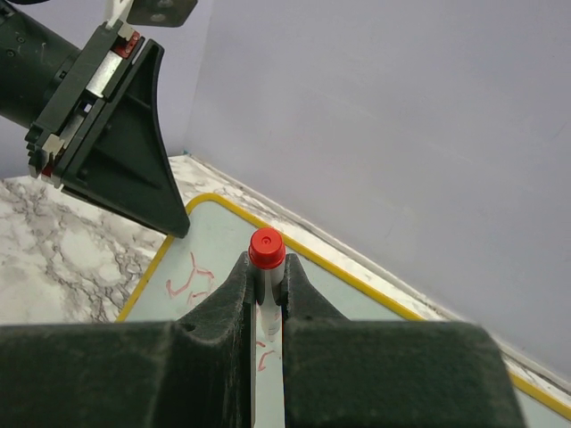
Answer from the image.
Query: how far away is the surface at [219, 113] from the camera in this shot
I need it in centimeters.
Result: 77.1 centimeters
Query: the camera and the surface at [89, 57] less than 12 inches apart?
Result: yes
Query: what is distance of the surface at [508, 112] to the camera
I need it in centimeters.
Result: 50.6 centimeters
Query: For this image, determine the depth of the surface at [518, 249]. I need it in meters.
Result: 0.540 meters
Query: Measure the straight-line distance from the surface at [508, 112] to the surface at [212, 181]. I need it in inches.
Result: 21.0 inches
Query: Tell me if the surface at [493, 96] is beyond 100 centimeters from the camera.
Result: no
